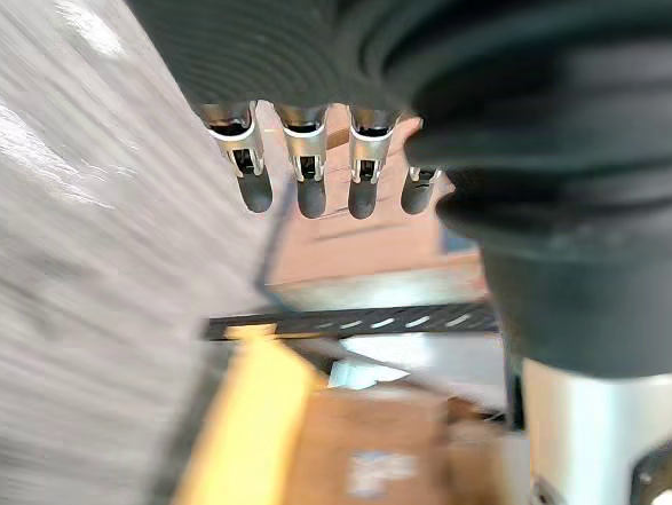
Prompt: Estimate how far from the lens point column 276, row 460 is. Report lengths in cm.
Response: Somewhere near 60.0 centimeters.

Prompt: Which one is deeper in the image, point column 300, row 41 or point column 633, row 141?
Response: It would be point column 300, row 41.

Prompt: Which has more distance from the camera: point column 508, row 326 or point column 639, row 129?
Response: It would be point column 508, row 326.

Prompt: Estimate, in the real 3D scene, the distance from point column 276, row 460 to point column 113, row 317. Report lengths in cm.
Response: They're about 38.2 centimeters apart.

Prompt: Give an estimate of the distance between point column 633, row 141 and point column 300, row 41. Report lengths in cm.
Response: I get 5.4 centimeters.

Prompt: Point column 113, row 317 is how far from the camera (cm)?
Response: About 62.2 centimeters.

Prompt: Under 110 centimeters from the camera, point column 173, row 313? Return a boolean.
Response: true

